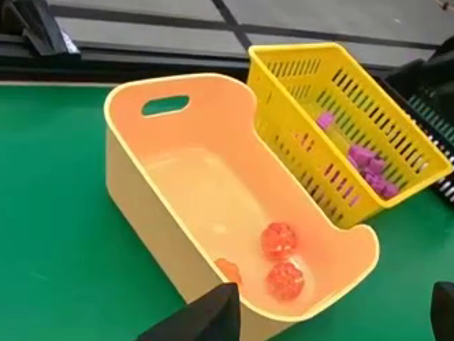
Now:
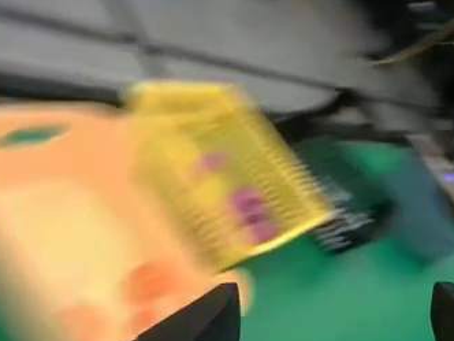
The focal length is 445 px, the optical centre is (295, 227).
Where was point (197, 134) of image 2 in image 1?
[314, 94]
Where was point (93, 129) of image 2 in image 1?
[219, 94]
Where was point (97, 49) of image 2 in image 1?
[199, 39]
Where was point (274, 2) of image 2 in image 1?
out of view
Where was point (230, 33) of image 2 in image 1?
[322, 4]
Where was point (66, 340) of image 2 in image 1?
hidden
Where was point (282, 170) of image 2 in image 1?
[400, 123]
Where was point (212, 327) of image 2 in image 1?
on the gripper
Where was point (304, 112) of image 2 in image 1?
[416, 64]
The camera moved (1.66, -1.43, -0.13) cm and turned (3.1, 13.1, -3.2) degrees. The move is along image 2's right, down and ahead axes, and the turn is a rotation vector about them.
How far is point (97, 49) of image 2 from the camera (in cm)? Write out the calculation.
In image 1: (199, 39)
Lens distortion: small
Without the rotation = (199, 39) rotated by (-3.1, -13.1, 3.2) degrees = (100, 45)
Parallax in y = 45 − 49 = -4 px, too small to triangulate
Estimated depth ≈ 174.8 cm
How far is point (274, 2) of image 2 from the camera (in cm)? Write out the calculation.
In image 1: out of view, so can't triangulate
Estimated depth ≈ 359.5 cm
